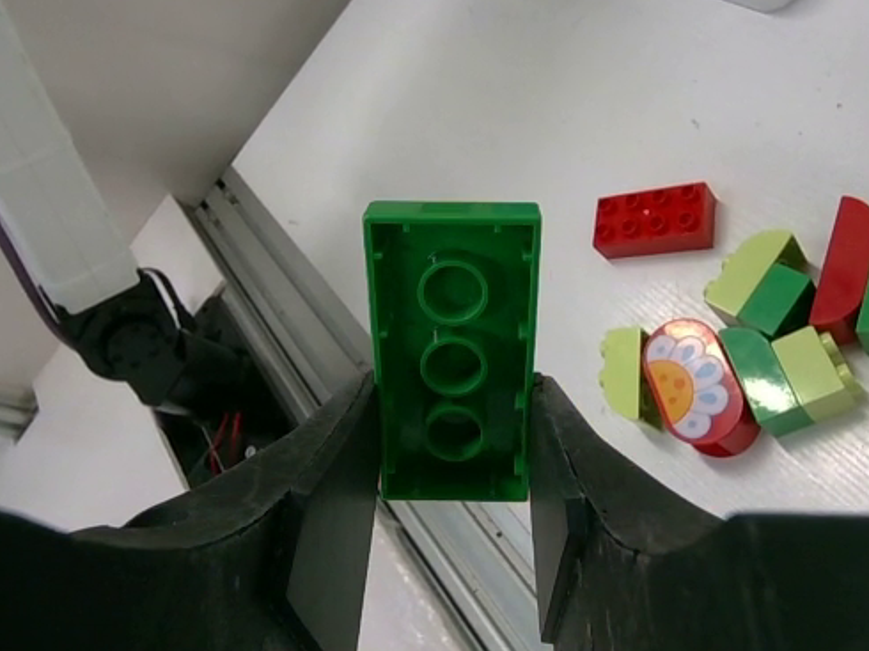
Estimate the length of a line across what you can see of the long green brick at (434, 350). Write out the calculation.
True size ≈ 3.1 cm
Edges: (373, 350), (532, 352)
Size in the image = √((532 - 373)² + (352 - 350)²) = 159 px
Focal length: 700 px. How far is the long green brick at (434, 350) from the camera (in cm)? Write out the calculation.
Distance = focal length · true size / size in the image = 700 · 3.1 / 159 = 13.6 cm
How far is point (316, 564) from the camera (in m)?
0.090
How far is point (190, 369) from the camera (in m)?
0.502
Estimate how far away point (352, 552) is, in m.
0.114
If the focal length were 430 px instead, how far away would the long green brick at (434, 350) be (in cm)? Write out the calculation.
Distance = focal length · true size / size in the image = 430 · 3.1 / 159 = 8.4 cm
